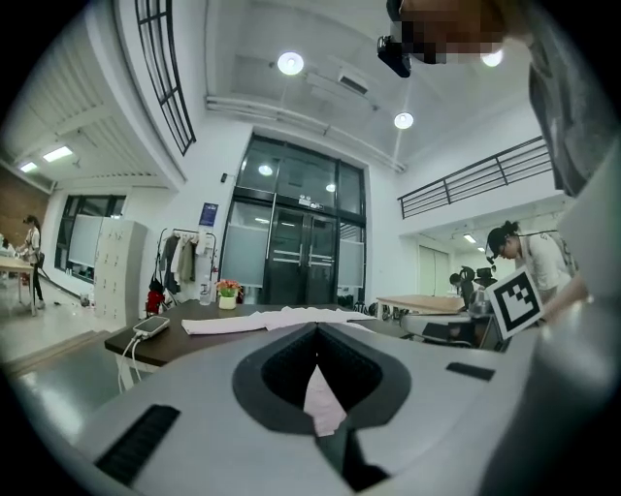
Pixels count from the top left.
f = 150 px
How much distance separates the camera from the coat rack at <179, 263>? 173.6 cm.
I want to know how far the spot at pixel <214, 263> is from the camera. 218.9 cm.
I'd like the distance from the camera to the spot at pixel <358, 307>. 319.5 cm.
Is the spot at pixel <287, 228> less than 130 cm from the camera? No.
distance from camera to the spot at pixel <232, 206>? 287.8 cm.
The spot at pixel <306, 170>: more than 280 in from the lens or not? No.
